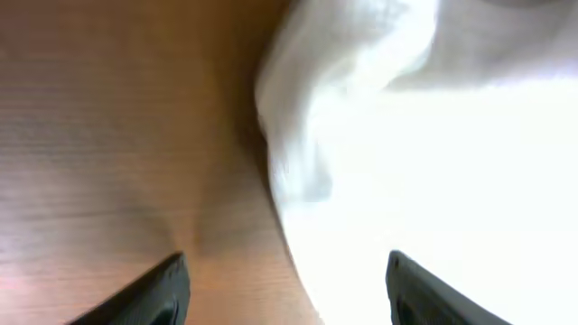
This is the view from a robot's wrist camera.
Q1. The point at (107,76) — depth? Tell me briefly.
A1. The depth is 8.2 centimetres.

Q2. What distance separates the point at (403,312) from the camera? Tell me briefly.
A2. Its depth is about 8.3 centimetres.

Q3. How far from the camera would you say the point at (216,89) is? Tell me briefly.
A3. 9.1 centimetres, roughly.

Q4. distance camera the point at (185,80)
Tell me briefly.
A4. The point at (185,80) sits about 8.8 centimetres away.

Q5. does the camera sit more than 5.2 centimetres from the point at (284,200)
Answer yes or no.
A5. Yes

Q6. How far from the camera would you say the point at (141,17) is? Tell me briefly.
A6. I'd say 8.0 centimetres.

Q7. Calculate the distance from the point at (336,165) to the point at (216,89). Tell me briefly.
A7. About 4.8 centimetres apart.

